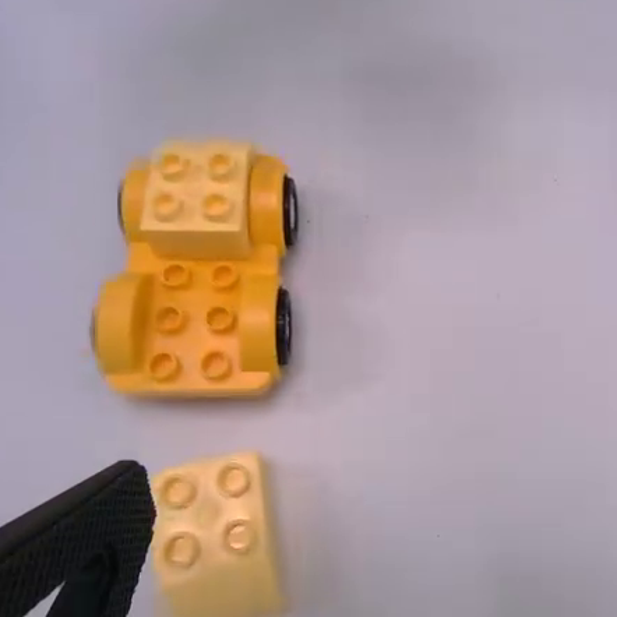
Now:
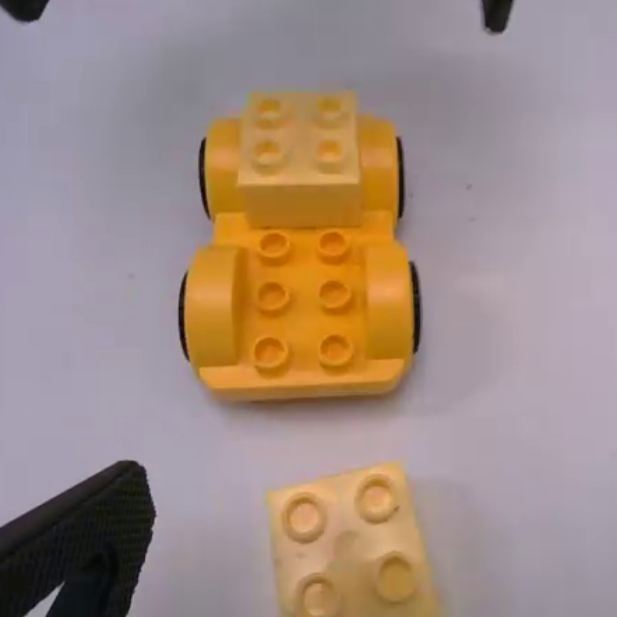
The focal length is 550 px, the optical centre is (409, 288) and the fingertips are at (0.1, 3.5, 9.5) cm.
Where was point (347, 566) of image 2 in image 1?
[204, 527]
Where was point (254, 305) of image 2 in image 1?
[153, 325]
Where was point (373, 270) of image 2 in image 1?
[246, 302]
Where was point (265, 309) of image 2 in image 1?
[162, 328]
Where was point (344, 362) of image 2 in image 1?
[221, 373]
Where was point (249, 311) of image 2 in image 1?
[148, 331]
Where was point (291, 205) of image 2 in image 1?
[186, 244]
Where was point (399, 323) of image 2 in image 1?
[264, 346]
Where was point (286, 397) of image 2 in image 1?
[179, 396]
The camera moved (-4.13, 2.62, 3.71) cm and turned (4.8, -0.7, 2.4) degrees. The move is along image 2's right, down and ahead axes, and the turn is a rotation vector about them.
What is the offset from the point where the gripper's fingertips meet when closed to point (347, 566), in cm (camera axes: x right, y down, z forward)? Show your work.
Match in image 1: (204, 527)
Lens distortion: small
Without the rotation = (204, 527) rotated by (-4.8, 0.7, -2.4) degrees = (215, 591)
Shift in x = 215 - 347 = -132 px
Pixels from centre = 215 - 409 = -194 px
Depth = (focal length * move right - pixels from centre * move ahead) / shift = (550 * (-4.13) - (-194) * 3.71) / (-132) = (-2271.5 - (-719.74)) / (-132) = -1551.76 / (-132) = 11.8 cm
Right of the camera = (x - centre x) * depth / focal length = (347 - 409) * 11.8 / 550 = -1.3 cm
Down from the camera = (y - centre y) * depth / focal length = (566 - 288) * 11.8 / 550 = 6.0 cm
From the fingertips = (right, down, depth) - fingertips = (-1.3, 6.0, 11.8) - (0.1, 3.5, 9.5) = (-1.4, 2.5, 2.3) cm
Between the fingers? no
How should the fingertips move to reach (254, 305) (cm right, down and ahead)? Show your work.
Match in image 1: (153, 325)
Lens distortion: small
Without the rotation = (153, 325) rotated by (-4.8, 0.7, -2.4) degrees = (161, 382)
Shift in x = 161 - 254 = -93 px
Pixels from centre = 161 - 409 = -248 px
Depth = (focal length * move right - pixels from centre * move ahead) / shift = (550 * (-4.13) - (-248) * 3.71) / (-93) = (-2271.5 - (-920.08)) / (-93) = -1351.42 / (-93) = 14.5 cm
Right of the camera = (x - centre x) * depth / focal length = (254 - 409) * 14.5 / 550 = -4.1 cm
Down from the camera = (y - centre y) * depth / focal length = (305 - 288) * 14.5 / 550 = 0.4 cm
From the fingertips = (right, down, depth) - fingertips = (-4.1, 0.4, 14.5) - (0.1, 3.5, 9.5) = (-4.2, -3.1, 5.0) cm
Between the fingers? no
